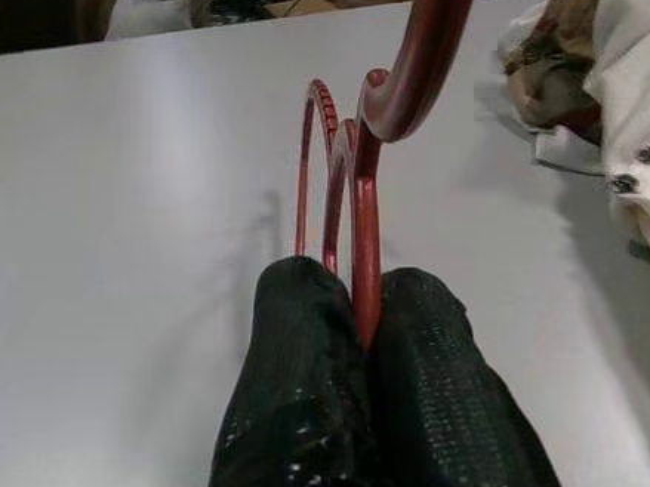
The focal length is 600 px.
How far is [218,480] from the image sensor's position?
0.063 metres

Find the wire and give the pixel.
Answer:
(428, 19)

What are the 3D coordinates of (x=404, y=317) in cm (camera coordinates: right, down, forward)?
(1.0, 1.0, 7.8)

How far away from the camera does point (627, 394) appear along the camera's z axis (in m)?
0.210

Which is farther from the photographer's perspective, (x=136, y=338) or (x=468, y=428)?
(x=136, y=338)

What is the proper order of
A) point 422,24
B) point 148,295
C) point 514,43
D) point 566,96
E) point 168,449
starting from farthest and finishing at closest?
point 514,43, point 566,96, point 148,295, point 168,449, point 422,24

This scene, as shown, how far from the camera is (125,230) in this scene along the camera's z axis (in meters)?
0.327

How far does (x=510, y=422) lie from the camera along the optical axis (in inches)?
2.56

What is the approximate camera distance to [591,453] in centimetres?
19.1

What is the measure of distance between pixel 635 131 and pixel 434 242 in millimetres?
106

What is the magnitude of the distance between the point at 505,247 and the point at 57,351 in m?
0.208

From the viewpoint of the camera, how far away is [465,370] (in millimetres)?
69

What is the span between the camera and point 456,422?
6.3 centimetres

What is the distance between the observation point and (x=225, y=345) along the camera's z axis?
0.243 metres

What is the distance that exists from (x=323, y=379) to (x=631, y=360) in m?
0.197

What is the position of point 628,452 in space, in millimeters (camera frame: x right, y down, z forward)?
(95, 66, 190)

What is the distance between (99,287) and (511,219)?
8.22 inches
